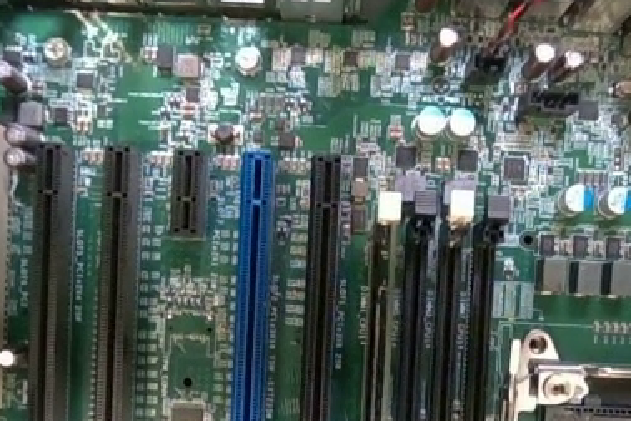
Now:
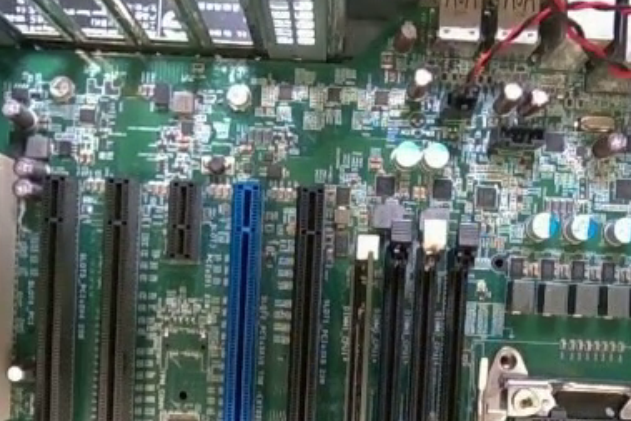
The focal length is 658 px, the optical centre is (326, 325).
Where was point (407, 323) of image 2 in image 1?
[429, 304]
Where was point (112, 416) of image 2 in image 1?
[111, 405]
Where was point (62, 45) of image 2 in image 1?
[57, 5]
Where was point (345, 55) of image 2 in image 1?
[361, 18]
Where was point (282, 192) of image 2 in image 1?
[294, 163]
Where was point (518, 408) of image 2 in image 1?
[550, 395]
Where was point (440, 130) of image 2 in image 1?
[465, 97]
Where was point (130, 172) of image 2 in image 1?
[131, 141]
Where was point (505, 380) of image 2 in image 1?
[535, 365]
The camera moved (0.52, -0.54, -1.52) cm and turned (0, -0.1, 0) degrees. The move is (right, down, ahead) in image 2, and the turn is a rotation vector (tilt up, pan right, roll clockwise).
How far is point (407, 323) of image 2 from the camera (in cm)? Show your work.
Same point in image 1: (429, 304)
Lens distortion: small
With the camera's turn undone = (429, 304) rotated by (0, 0.1, 0) degrees = (430, 304)
Shift in x = 430 − 407 = 23 px
Pixels from centre = 430 − 326 = 104 px
Depth = (focal length × move right − pixels from centre × move ahead) / shift = (658 × 0.52 − 104 × (-1.52)) / 23 = (342.16 − (-158.08)) / 23 = 500.24 / 23 = 21.7 cm
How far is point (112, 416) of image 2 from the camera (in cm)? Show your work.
Same point in image 1: (111, 405)
Lens distortion: small
With the camera's turn undone = (111, 405) rotated by (0, 0.1, 0) degrees = (112, 405)
Shift in y = 405 − 416 = -11 px
Pixels from centre = 405 − 325 = 80 px
Depth = (focal length × move down − pixels from centre × move ahead) / shift = (658 × (-0.54) − 80 × (-1.52)) / (-11) = (-355.32 − (-121.6)) / (-11) = -233.72 / (-11) = 21.2 cm
